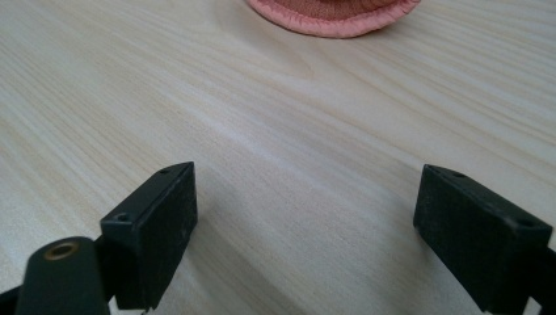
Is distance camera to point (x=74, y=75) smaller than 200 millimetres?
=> Yes
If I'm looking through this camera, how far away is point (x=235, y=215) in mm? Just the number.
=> 104
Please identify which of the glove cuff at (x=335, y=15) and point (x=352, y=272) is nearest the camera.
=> point (x=352, y=272)
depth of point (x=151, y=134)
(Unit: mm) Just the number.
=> 121
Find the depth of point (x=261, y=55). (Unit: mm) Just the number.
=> 145
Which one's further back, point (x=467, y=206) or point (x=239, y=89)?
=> point (x=239, y=89)
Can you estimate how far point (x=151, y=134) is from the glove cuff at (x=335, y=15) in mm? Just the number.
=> 109
